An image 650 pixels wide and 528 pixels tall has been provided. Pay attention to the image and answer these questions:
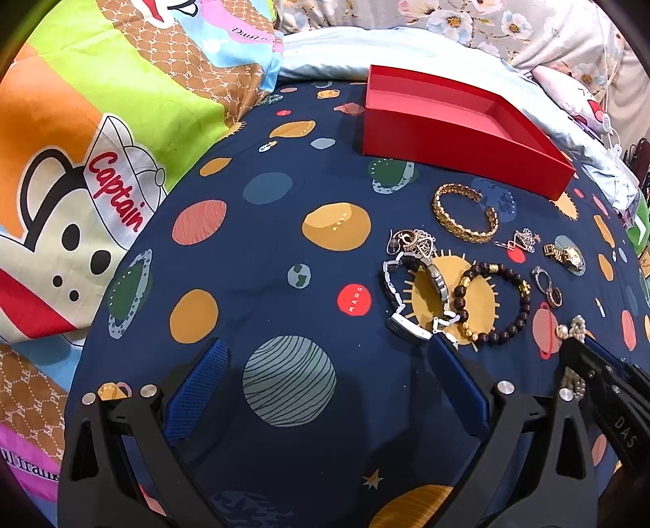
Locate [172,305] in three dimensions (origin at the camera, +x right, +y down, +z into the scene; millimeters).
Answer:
(-97, 26, 137)

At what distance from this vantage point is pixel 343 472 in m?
0.088

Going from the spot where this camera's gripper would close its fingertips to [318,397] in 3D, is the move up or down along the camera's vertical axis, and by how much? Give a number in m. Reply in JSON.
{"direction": "down", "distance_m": 0.030}

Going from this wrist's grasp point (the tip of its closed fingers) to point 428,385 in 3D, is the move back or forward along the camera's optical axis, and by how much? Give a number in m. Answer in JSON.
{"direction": "back", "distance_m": 0.019}

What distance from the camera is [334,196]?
7.34 inches

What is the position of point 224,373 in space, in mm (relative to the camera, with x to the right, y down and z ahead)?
(-53, 58, 116)

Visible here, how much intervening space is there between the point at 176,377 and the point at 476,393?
0.105 m

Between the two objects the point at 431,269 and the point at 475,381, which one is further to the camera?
the point at 431,269

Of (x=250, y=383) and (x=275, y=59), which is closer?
(x=250, y=383)

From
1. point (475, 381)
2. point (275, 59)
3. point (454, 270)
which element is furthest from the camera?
point (275, 59)

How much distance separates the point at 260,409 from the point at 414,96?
1.485 ft

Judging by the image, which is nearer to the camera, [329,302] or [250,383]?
[250,383]

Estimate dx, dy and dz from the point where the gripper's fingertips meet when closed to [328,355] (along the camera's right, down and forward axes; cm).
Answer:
(0.2, 1.2, -0.8)

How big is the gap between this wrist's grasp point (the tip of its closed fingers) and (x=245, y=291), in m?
0.052

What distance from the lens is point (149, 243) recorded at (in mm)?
168

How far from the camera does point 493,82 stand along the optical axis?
41.3 cm

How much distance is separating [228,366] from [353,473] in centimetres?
8.5

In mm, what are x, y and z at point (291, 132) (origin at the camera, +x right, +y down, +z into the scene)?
(-38, -147, 251)

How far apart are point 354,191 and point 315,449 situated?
0.175m

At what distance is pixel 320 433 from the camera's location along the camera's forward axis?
100mm

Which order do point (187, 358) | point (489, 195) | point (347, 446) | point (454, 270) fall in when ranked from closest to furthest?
point (347, 446) → point (187, 358) → point (454, 270) → point (489, 195)

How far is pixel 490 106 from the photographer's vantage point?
0.993 ft

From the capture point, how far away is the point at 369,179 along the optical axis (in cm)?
19.9

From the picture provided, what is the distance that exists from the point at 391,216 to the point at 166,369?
179mm

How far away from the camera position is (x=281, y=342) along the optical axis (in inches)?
4.94

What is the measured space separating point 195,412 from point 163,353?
0.213 feet

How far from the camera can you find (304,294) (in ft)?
0.466
